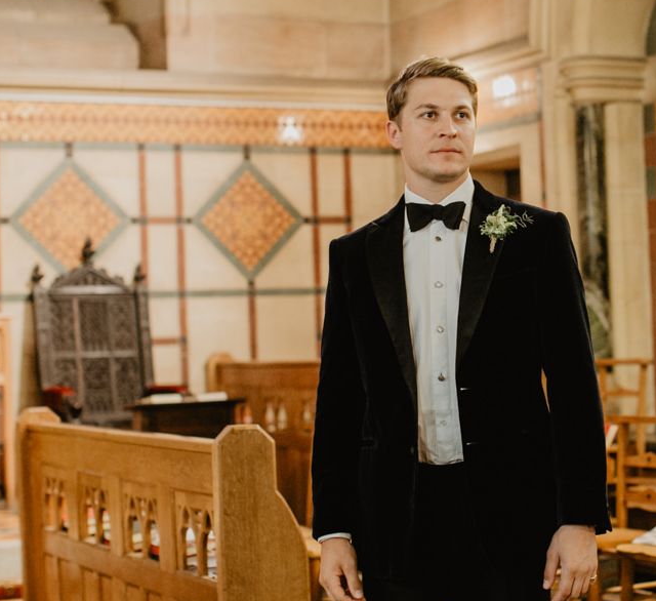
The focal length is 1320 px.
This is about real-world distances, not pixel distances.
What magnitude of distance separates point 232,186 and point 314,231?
2.54 ft

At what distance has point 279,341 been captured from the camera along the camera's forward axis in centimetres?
1062

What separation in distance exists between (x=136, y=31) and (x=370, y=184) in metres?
2.26

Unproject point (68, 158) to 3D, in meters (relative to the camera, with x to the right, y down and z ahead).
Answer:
(-1.98, -1.08, 10.09)

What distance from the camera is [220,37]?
10.5m

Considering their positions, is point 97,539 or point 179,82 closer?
point 97,539

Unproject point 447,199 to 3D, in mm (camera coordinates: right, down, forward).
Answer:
(213, -180, 2361)

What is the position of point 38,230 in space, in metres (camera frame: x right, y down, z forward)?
(-2.18, -0.53, 9.98)

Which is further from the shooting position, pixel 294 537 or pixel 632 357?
pixel 632 357

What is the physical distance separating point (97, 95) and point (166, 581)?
6.62 meters

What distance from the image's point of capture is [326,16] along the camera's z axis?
35.5 feet

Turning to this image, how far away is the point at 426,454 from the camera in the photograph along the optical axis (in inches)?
90.0

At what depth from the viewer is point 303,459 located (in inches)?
296

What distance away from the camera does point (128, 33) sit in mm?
10595

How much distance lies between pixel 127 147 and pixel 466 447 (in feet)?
27.4

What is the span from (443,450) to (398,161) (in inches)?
352

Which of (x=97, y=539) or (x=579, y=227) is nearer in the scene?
(x=97, y=539)

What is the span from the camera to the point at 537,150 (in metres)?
9.30

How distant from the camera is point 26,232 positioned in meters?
9.93

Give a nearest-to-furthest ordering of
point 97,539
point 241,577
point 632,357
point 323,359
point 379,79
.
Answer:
point 323,359, point 241,577, point 97,539, point 632,357, point 379,79

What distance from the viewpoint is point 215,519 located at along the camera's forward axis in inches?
146

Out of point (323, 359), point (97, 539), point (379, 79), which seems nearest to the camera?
point (323, 359)

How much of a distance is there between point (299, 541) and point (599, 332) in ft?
18.5
